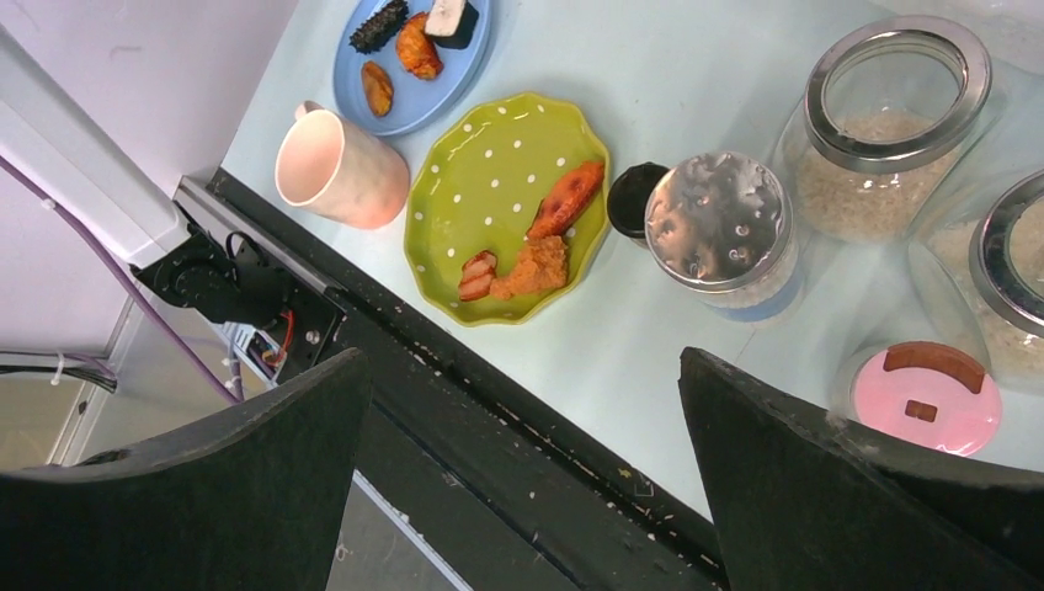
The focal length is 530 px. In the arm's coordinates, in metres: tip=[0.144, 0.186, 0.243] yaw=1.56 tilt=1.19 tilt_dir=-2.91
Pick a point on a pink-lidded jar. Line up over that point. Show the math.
Pink-lidded jar: pixel (926, 392)
Spot straight below the gripper: (707, 396)
Error right in the image ≈ 0.105 m
Error up in the image ≈ -0.006 m
Image right, in the arm's axes = (cos(yaw), sin(yaw)) = (cos(1.56), sin(1.56)) = (0.011, 1.000)
Image up, in the arm's axes = (-sin(yaw), cos(yaw)) = (-1.000, 0.011)
Move = error right × image right + error up × image up = 0.105 × (0.011, 1.000) + (-0.006) × (-1.000, 0.011) = (0.007, 0.105) m
Goal = tip + move = (0.144, 0.186) + (0.007, 0.105) = (0.151, 0.291) m
Length of the move = √(0.007² + 0.105²) = 0.105 m
Already lined up (within 0.02 m)? 0.105 ≥ 0.02, so no
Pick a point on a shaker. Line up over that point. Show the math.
Shaker: pixel (720, 228)
Spot straight below the gripper: (707, 396)
Error right in the image ≈ 0.041 m
Error up in the image ≈ 0.058 m
Image right, in the arm's axes = (cos(yaw), sin(yaw)) = (cos(1.56), sin(1.56)) = (0.011, 1.000)
Image up, in the arm's axes = (-sin(yaw), cos(yaw)) = (-1.000, 0.011)
Move = error right × image right + error up × image up = 0.041 × (0.011, 1.000) + 0.058 × (-1.000, 0.011) = (-0.058, 0.042) m
Goal = tip + move = (0.144, 0.186) + (-0.058, 0.042) = (0.086, 0.228) m
Length of the move = √((-0.058)² + 0.042²) = 0.072 m
Already lined up (within 0.02 m)? 0.072 ≥ 0.02, so no
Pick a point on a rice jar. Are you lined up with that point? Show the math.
Rice jar: pixel (888, 123)
Spot straight below the gripper: (707, 396)
Error right in the image ≈ 0.108 m
Error up in the image ≈ 0.110 m
Image right, in the arm's axes = (cos(yaw), sin(yaw)) = (cos(1.56), sin(1.56)) = (0.011, 1.000)
Image up, in the arm's axes = (-sin(yaw), cos(yaw)) = (-1.000, 0.011)
Move = error right × image right + error up × image up = 0.108 × (0.011, 1.000) + 0.110 × (-1.000, 0.011) = (-0.109, 0.109) m
Goal = tip + move = (0.144, 0.186) + (-0.109, 0.109) = (0.035, 0.295) m
Length of the move = √((-0.109)² + 0.109²) = 0.154 m
Lined up (within 0.02 m)? 0.154 ≥ 0.02, so no
